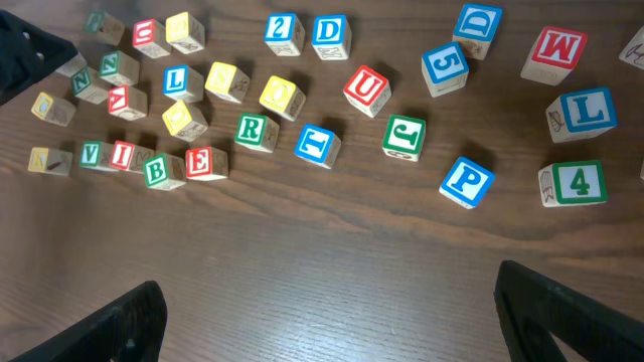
To slide the yellow-topped cube at (x=184, y=120) toward the yellow-faced cube at (x=283, y=99), which way should I push it, left or right, from the camera's view?
Right.
Would the yellow-topped cube at (x=184, y=120) survive a crop that discards the right half of the image?
Yes.
